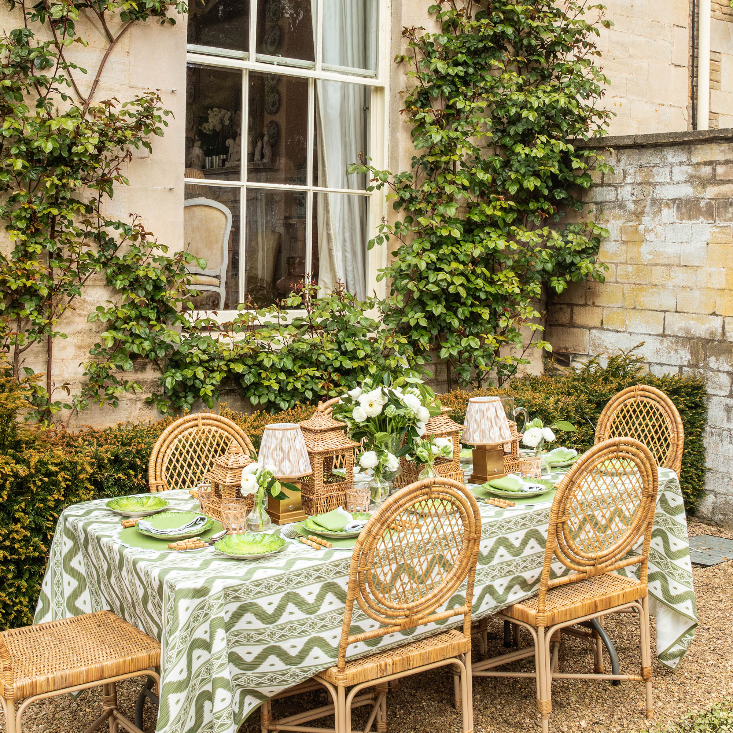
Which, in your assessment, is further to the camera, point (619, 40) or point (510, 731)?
point (619, 40)

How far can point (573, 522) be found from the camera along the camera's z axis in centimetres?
295

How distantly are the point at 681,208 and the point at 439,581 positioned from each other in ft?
13.2

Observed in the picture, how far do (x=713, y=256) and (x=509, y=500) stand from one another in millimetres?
3233

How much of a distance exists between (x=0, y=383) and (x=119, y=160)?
162 centimetres

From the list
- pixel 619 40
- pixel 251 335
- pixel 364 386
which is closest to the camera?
pixel 364 386

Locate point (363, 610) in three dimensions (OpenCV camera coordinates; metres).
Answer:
(-0.01, 0.71, 2.42)

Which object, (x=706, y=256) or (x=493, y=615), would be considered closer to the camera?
(x=493, y=615)

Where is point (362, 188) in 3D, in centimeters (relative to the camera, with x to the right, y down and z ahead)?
(-3, -120, 564)

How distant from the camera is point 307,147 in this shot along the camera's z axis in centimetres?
536

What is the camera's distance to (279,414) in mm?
4547

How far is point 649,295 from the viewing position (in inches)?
232

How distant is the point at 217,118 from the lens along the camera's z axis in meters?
5.00

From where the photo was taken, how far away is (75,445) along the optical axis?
3666mm

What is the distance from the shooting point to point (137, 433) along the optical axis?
3.87m

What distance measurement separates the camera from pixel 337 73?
5.42 m

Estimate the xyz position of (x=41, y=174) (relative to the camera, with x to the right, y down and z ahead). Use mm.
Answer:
(-1664, -983, 4262)

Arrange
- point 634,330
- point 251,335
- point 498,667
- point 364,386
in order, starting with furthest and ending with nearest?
point 634,330 > point 251,335 > point 498,667 > point 364,386

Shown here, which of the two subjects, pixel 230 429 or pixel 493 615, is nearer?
pixel 493 615

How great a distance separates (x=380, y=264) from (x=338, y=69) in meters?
1.30

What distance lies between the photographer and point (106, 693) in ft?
9.16

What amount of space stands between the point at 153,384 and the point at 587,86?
3.82 m

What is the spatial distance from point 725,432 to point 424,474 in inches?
129
